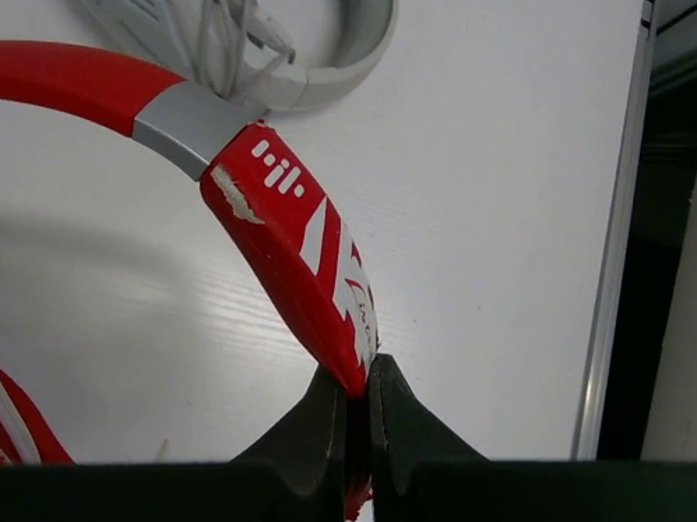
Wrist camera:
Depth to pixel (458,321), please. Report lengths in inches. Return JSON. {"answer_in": 16.8}
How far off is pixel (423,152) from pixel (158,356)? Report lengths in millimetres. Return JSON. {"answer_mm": 245}
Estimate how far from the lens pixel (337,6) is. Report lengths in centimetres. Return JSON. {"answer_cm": 41.6}
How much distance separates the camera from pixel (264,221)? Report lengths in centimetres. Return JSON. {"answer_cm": 9.8}
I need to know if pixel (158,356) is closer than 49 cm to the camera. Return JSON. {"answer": true}
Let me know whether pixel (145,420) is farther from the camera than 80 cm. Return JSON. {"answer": false}
